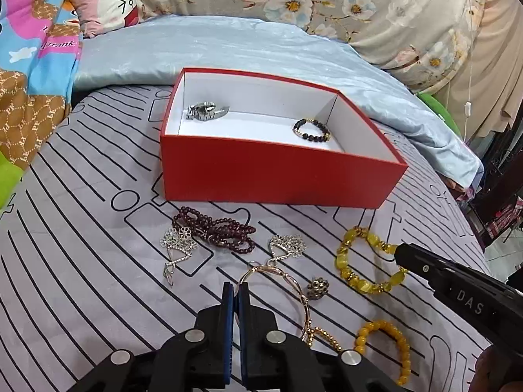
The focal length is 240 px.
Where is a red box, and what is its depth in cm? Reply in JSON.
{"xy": [274, 175], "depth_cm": 19.0}
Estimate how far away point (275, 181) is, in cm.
19.6
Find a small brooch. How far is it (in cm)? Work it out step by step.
Pixel: (317, 288)
Endpoints: (307, 298), (325, 279)
Apparent span = √((325 - 307)² + (298 - 279)²) = 26 px
True span ≈ 1.9 cm
Depth = focal length · true span / apparent span = 240 · 1.9 / 26 = 17.5 cm
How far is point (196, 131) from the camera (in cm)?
27.5
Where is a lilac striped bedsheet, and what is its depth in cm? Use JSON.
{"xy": [78, 285], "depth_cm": 14.5}
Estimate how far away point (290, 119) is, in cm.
33.2
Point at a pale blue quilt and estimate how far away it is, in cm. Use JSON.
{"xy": [235, 50], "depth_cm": 45.5}
